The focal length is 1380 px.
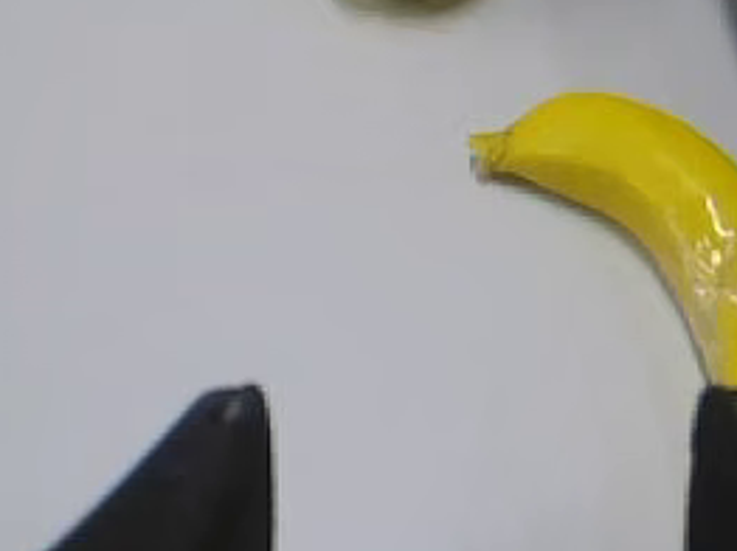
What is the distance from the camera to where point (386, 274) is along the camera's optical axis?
42.3 cm

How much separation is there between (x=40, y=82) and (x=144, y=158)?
5.2 cm

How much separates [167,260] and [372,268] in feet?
0.206

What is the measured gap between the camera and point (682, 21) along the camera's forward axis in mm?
483

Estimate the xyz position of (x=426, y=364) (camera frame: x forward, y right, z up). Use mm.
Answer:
(405, 17, -25)

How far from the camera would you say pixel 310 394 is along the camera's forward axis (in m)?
0.400

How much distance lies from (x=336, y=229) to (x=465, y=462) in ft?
0.291

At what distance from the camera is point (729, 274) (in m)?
0.386

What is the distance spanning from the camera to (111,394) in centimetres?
40.2

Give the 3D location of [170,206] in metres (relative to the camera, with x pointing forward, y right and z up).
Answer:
(0.441, -0.062, 0.022)

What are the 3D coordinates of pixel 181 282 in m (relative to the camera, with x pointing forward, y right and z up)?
(0.423, -0.056, -0.002)

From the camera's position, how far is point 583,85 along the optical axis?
46.6 cm

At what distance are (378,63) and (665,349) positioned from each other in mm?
145

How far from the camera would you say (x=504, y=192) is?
43.9 centimetres

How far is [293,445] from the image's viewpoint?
0.392 metres

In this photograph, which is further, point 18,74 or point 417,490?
point 18,74

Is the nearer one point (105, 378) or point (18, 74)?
point (105, 378)

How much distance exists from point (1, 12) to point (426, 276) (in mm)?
189

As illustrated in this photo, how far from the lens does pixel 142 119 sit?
462mm

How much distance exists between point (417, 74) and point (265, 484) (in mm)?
367
